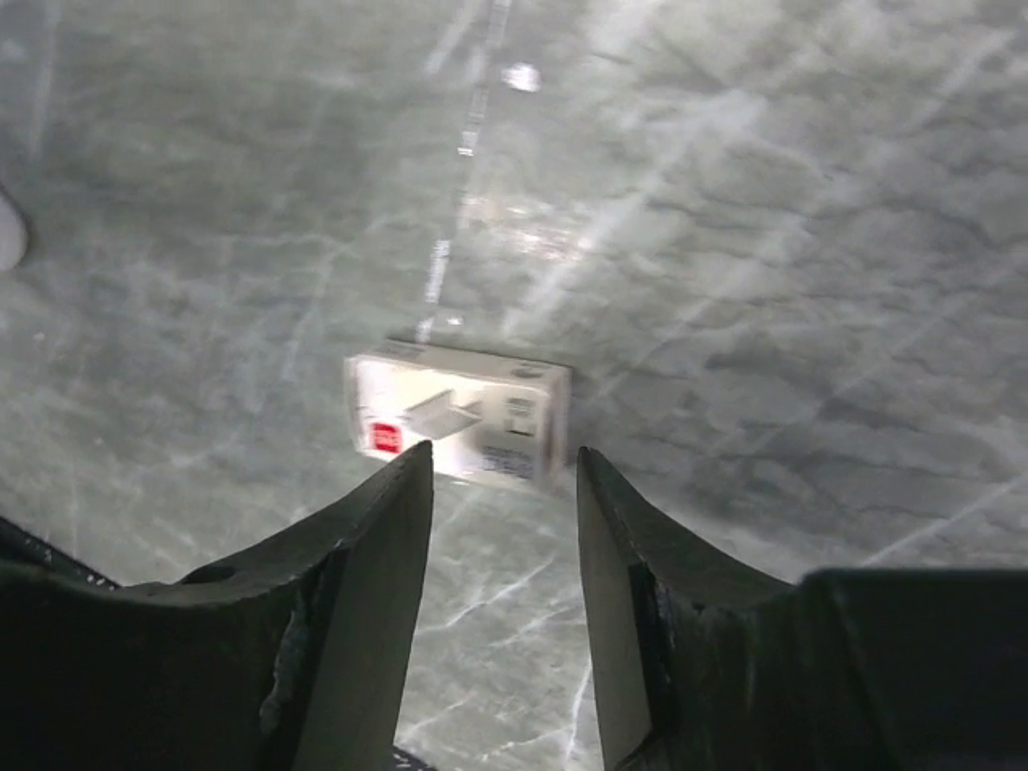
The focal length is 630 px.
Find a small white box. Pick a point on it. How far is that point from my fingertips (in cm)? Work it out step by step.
Where the fingertips would meet: pixel (502, 460), depth ≈ 14.9 cm
Small white box: pixel (490, 413), depth ≈ 15.8 cm
Ahead = object depth − fingertip depth = 15.8 − 14.9 = 0.9 cm
Right of the fingertips ≈ -0.3 cm
Down from the fingertips ≈ -1.1 cm
Straight-line distance = √(ahead² + right² + down²) = √(0.9² + (-0.3)² + (-1.1)²) = 1.5 cm
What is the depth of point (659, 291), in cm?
14.7
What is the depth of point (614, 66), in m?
0.13
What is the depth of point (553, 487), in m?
0.17
